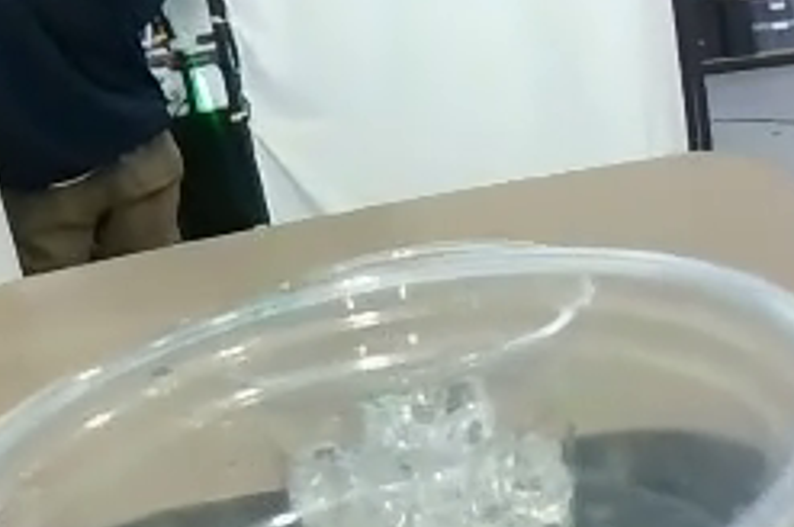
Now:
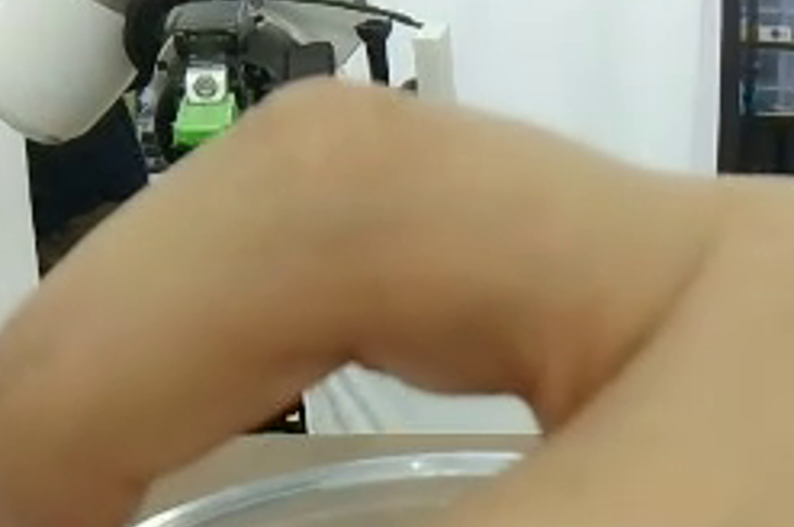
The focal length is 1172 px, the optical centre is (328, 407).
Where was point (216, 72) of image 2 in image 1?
out of view
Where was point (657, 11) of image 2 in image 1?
out of view
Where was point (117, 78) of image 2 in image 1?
out of view
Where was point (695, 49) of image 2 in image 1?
out of view
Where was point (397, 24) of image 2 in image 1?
out of view
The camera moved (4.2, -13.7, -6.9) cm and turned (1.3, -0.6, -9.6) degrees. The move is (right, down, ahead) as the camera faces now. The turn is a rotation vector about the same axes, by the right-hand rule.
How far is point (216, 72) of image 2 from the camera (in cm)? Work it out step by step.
Match in image 1: out of view, so can't triangulate
Depth by eye ≈ 47.1 cm
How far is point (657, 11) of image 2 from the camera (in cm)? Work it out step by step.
Match in image 1: out of view, so can't triangulate
Depth by eye ≈ 207.1 cm
